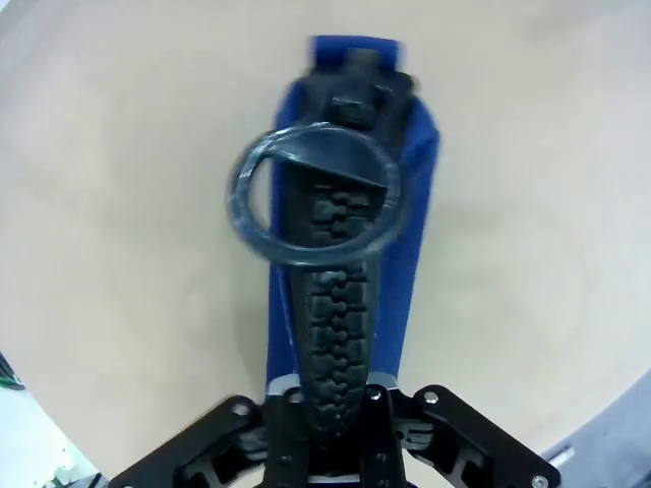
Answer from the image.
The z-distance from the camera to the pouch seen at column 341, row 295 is 0.082 m.
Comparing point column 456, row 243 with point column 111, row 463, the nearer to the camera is point column 456, row 243.
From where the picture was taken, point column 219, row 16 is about 0.160 m away.
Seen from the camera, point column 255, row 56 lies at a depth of 0.166 m.
